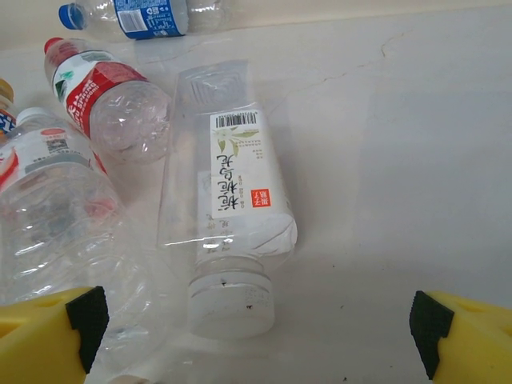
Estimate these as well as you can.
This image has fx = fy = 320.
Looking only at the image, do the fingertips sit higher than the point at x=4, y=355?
Yes.
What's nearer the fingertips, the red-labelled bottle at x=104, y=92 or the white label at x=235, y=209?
The white label is closer.
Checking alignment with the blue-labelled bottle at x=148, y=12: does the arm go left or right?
Left, judging by the image.
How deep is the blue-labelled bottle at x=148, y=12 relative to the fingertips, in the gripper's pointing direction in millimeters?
Close to 365 mm.
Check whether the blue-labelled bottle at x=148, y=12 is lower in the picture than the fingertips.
No.
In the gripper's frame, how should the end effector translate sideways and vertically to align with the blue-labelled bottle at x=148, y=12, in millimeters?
Move the gripper 134 mm left and 97 mm up.
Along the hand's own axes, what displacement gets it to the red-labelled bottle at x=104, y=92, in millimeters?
The TCP reaches the red-labelled bottle at x=104, y=92 after a tool-frame translation of 118 mm left, 33 mm up and 179 mm forward.
